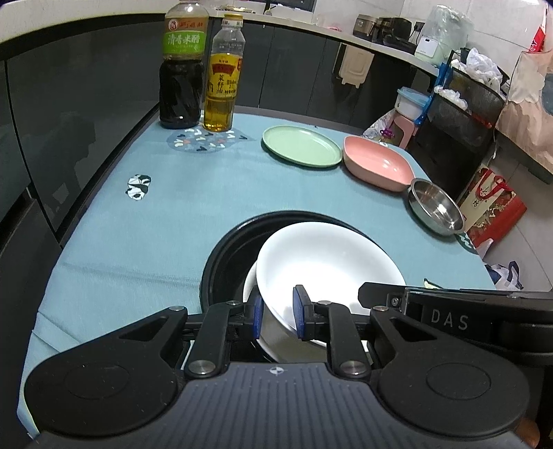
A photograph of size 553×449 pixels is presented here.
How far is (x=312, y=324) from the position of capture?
0.332 ft

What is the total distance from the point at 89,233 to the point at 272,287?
213 millimetres

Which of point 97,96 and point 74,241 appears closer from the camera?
point 74,241

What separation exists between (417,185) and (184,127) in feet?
1.368

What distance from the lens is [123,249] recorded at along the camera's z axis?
22.5 centimetres

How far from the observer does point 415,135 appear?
3.646ft

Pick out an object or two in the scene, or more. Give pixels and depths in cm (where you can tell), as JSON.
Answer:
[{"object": "steel bowl", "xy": [436, 207], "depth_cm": 39.9}, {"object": "pink bowl", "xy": [377, 162], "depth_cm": 46.0}, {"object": "green plate", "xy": [301, 145], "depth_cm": 43.8}, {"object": "black plate", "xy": [228, 249], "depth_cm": 19.7}, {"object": "oil bottle", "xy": [223, 79], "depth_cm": 35.7}, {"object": "mesh bin", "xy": [460, 114]}]

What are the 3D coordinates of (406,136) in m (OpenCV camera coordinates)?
(0.677, -0.492, 1.155)

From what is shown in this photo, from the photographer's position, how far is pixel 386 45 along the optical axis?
1165mm

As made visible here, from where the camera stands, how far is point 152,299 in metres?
0.198

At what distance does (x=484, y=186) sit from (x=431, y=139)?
332mm

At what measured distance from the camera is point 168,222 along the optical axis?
0.262 metres

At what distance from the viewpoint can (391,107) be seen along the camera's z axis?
1592mm

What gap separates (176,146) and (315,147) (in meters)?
0.236

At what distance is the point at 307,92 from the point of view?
155.0 cm

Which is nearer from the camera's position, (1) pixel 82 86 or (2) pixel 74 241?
(2) pixel 74 241

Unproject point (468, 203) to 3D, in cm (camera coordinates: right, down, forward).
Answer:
(86.8, -12.5, 92.8)

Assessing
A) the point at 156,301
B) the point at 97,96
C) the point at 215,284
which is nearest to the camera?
the point at 215,284
